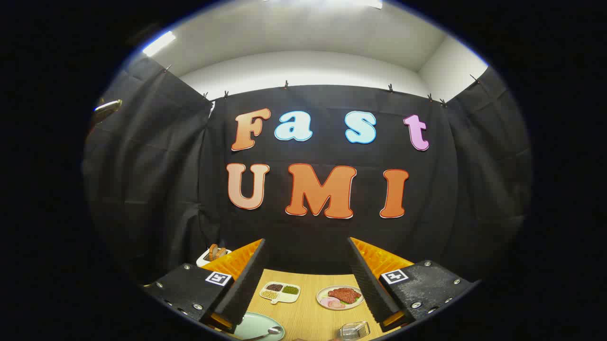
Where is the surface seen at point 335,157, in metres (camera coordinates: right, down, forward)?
(0.155, -0.123, 0.833)

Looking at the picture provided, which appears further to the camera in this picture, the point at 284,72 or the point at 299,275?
the point at 284,72

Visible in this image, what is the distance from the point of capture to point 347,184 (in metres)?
0.804

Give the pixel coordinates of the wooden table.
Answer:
(308,312)

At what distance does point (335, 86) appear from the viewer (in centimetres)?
89.5

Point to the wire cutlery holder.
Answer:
[355,330]

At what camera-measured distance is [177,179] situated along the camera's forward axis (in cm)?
76.3

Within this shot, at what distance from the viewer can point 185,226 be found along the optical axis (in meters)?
0.748

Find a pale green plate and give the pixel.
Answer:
(253,325)

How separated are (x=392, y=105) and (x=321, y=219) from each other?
37.05 inches

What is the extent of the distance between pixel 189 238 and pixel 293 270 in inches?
29.25

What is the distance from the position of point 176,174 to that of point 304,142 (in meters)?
0.888

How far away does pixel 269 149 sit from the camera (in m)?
0.900

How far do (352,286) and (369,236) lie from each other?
1.125 feet

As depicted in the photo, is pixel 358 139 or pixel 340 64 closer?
pixel 358 139

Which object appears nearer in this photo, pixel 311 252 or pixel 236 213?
pixel 311 252

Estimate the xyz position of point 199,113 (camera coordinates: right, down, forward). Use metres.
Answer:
(-0.882, -0.588, 0.939)

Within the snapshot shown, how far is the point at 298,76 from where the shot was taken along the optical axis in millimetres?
990

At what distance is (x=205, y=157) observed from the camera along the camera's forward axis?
956 mm

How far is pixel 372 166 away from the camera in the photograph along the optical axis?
0.797m
